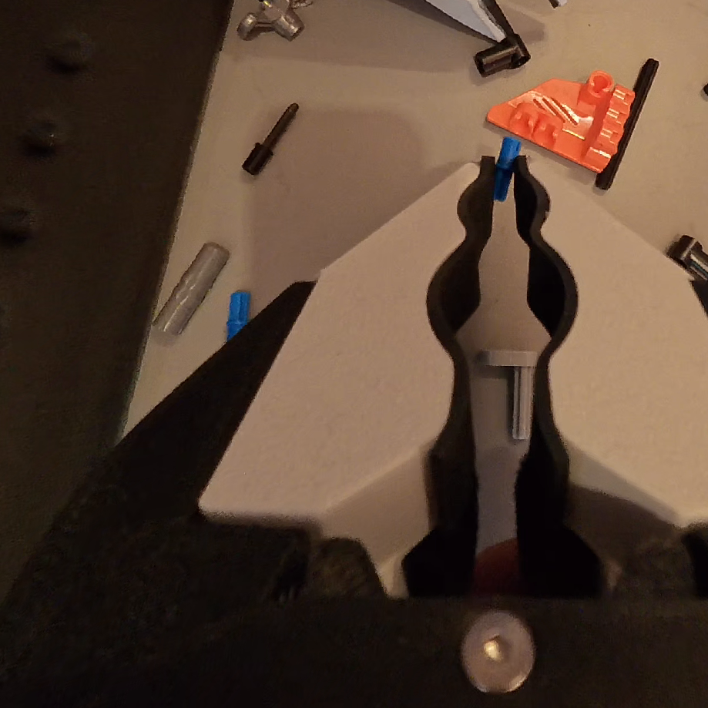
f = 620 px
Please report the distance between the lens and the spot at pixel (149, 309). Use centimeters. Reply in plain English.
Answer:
The spot at pixel (149, 309) lies at roughly 17.7 cm from the camera.
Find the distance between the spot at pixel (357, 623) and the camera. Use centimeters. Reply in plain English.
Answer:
The spot at pixel (357, 623) sits 5.8 cm from the camera.
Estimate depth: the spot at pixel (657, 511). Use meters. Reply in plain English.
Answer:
The distance from the camera to the spot at pixel (657, 511) is 0.063 m.
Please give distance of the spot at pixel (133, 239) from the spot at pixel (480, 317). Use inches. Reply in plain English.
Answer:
Straight-line distance, the spot at pixel (133, 239) to the spot at pixel (480, 317): 3.6 in.
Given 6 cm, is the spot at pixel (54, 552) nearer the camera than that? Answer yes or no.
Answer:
No.
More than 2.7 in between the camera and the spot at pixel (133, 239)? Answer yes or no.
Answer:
Yes.
